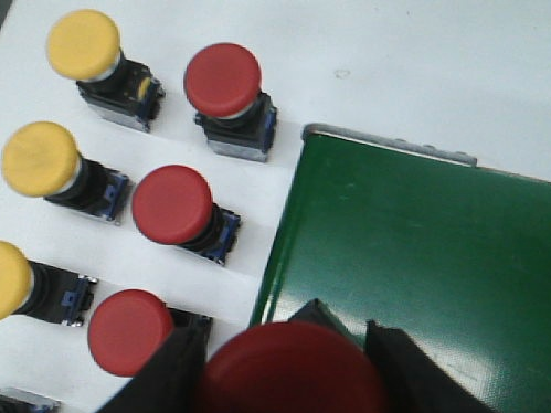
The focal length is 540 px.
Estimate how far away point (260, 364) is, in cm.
10.3
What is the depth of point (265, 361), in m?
0.103
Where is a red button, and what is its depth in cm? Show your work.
Position in the image: (222, 76)
Edge pixels: (184, 80), (260, 80)
Size in pixels = 260 - 184 = 76 px
Actual size ~ 3.6 cm
Depth = focal length * actual size / size in pixels = 540 * 3.6 / 76 = 25.6 cm
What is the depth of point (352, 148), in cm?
25.1
